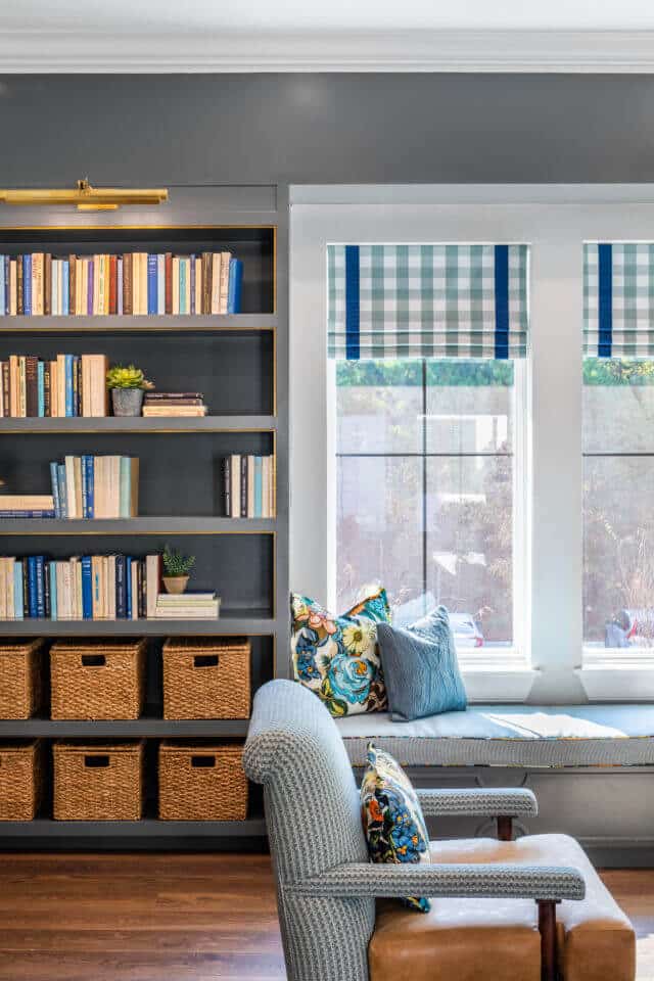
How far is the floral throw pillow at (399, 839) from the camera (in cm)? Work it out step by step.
Opposite edges: (380, 749), (412, 909)
Physical size ≈ 38.0 cm
Size in pixels = √((412 - 380)² + (909 - 749)²) = 163 px
Focal length ≈ 920 px
Depth = focal length · physical size / size in pixels = 920 · 38.0 / 163 = 214.5 cm
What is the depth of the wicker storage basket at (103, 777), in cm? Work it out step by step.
Opposite edges: (52, 782), (143, 782)
Physical size ≈ 34.0 cm
Size in pixels = 143 - 52 = 91 px
Depth = focal length · physical size / size in pixels = 920 · 34.0 / 91 = 343.7 cm
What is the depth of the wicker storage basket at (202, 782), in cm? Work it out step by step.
Opposite edges: (157, 782), (248, 782)
Physical size ≈ 33.9 cm
Size in pixels = 248 - 157 = 91 px
Depth = focal length · physical size / size in pixels = 920 · 33.9 / 91 = 342.7 cm
